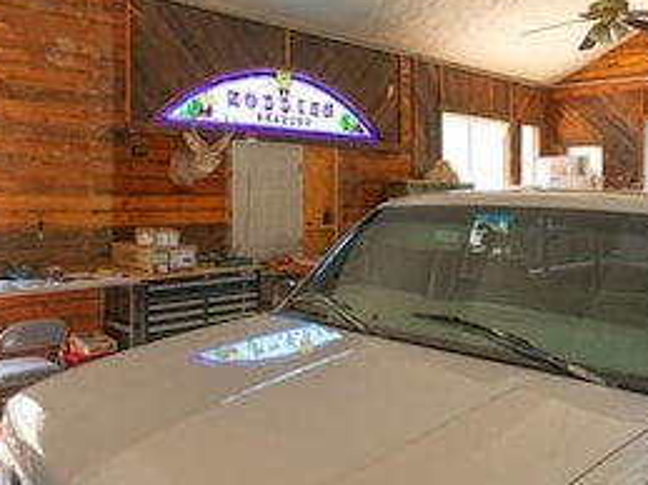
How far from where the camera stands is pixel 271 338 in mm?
2106

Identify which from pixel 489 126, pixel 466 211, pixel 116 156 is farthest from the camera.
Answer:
pixel 489 126

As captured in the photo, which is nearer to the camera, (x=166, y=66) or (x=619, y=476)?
(x=619, y=476)

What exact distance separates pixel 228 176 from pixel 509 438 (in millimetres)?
5530

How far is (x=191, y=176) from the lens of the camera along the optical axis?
244 inches

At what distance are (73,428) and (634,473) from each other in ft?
3.75

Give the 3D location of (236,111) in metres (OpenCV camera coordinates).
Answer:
(-0.85, -1.28, 6.64)

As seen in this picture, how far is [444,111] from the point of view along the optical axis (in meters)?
9.37

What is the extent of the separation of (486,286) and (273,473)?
40.1 inches

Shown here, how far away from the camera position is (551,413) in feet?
4.95

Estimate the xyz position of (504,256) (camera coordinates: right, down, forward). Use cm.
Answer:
(53, 3, 213)

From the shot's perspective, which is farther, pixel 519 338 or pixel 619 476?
pixel 519 338

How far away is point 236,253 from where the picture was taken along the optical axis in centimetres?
676

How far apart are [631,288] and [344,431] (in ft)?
3.00

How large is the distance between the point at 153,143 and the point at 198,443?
497 centimetres

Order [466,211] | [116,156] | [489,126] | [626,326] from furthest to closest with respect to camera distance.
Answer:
[489,126]
[116,156]
[466,211]
[626,326]

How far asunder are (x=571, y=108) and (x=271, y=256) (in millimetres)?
6532

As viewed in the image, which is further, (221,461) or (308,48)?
(308,48)

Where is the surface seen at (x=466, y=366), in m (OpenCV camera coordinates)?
(0.35, 0.30, 1.78)

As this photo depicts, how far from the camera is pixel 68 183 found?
5.48m

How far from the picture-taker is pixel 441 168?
875 centimetres

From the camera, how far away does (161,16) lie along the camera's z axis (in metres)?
5.97

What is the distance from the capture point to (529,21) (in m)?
8.89
